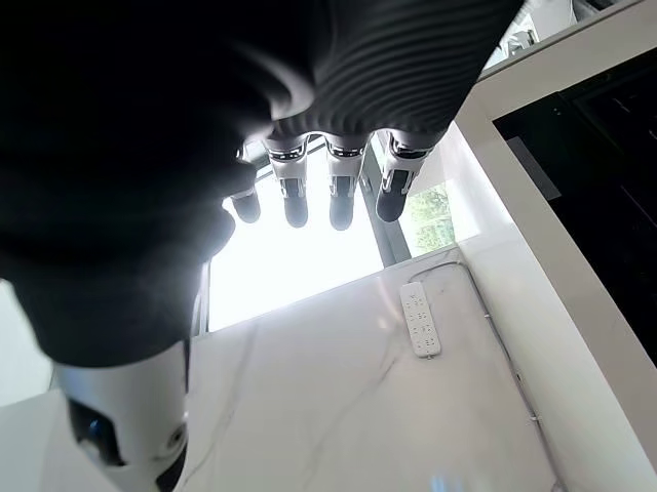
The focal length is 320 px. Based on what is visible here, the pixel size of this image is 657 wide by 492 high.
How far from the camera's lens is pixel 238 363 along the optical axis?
115.8 cm

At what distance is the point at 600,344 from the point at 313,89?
0.393 m

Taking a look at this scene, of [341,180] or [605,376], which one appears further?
[605,376]

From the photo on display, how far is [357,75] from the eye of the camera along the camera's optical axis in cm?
7.3

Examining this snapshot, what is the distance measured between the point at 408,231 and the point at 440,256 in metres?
0.149

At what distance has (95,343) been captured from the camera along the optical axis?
4.6cm

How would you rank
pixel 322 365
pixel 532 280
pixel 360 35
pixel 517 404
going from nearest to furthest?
1. pixel 360 35
2. pixel 532 280
3. pixel 517 404
4. pixel 322 365

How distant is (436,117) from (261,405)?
111.4 centimetres

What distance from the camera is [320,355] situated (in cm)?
102.9

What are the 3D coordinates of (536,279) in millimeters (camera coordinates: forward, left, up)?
(397, -273, -20)

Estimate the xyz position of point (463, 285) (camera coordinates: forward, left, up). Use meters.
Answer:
(0.909, -0.421, -0.062)

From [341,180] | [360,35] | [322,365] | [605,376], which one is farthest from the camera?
[322,365]

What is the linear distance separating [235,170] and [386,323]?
0.956m

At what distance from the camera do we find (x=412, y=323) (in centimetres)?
93.5

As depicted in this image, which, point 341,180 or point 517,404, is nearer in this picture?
point 341,180

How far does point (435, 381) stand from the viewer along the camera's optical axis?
86.0 cm

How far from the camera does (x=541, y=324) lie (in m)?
0.454

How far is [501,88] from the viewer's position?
475mm

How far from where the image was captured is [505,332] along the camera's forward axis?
779 millimetres

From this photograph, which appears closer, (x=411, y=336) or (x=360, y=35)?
(x=360, y=35)

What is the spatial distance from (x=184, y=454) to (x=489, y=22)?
126 millimetres

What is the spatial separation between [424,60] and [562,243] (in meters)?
0.392

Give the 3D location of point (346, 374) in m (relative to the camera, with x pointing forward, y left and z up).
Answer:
(0.972, -0.101, -0.334)
